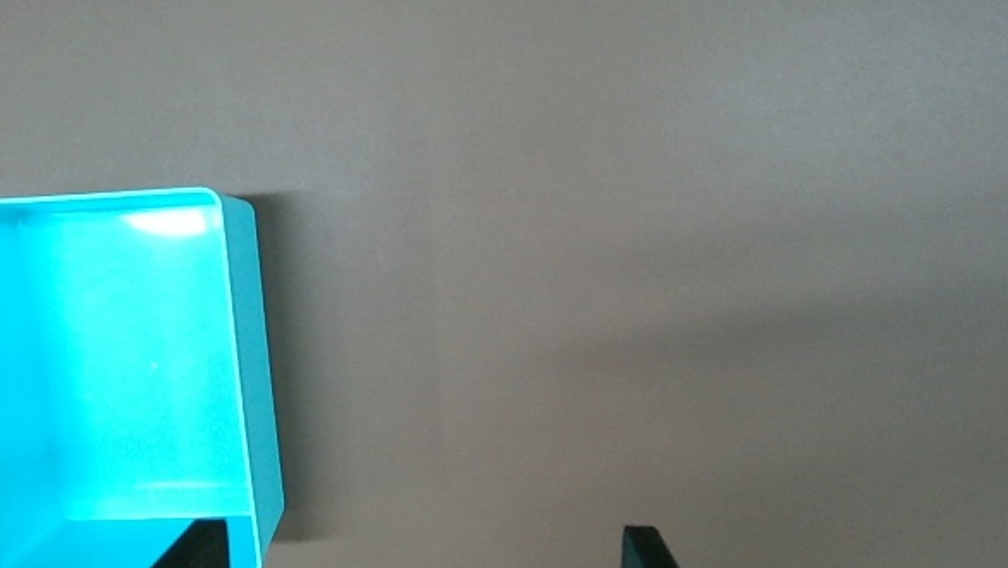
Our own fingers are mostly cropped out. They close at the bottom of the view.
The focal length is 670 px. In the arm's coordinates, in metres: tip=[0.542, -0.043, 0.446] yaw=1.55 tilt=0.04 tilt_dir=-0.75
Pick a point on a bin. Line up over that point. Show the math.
Bin: pixel (252, 374)
Where the gripper would land: (469, 322)
Gap right in the picture ≈ -0.183 m
Gap up in the picture ≈ -0.033 m
Picture right, in the arm's axes = (cos(yaw), sin(yaw)) = (cos(1.55), sin(1.55)) = (0.021, 1.000)
Picture up, in the arm's axes = (-sin(yaw), cos(yaw)) = (-1.000, 0.021)
Move = gap right × picture right + gap up × picture up = -0.183 × (0.021, 1.000) + (-0.033) × (-1.000, 0.021) = (0.029, -0.184) m
Goal = tip + move = (0.542, -0.043) + (0.029, -0.184) = (0.571, -0.227) m
Length of the move = √(0.029² + (-0.184)²) = 0.186 m
Lined up before the move (within 0.02 m)? 0.186 ≥ 0.02, so no
